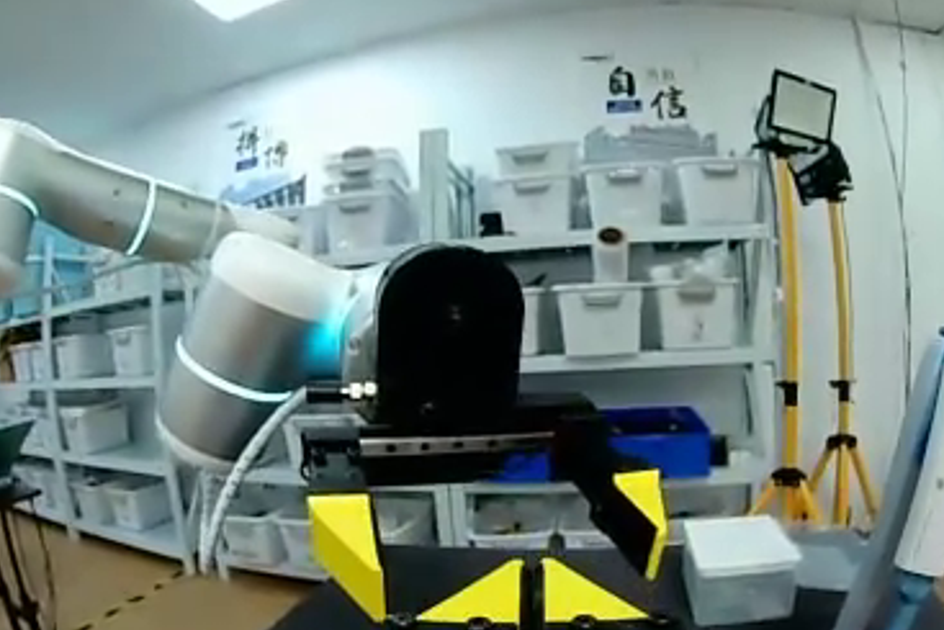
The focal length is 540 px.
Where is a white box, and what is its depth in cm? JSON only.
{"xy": [595, 309], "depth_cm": 170.9}
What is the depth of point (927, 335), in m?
2.094
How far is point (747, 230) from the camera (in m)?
1.693
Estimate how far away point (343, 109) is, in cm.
242.6
